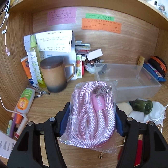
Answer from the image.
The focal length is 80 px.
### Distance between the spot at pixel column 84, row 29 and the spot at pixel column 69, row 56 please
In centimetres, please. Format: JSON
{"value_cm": 15.8}

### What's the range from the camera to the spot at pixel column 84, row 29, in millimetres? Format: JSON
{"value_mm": 290}

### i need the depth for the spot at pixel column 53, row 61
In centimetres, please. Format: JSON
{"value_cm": 22.1}

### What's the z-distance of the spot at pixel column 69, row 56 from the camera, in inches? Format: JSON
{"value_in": 10.1}

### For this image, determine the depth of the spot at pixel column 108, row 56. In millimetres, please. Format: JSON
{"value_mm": 387}

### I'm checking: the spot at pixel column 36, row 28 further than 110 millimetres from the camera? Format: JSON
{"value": true}

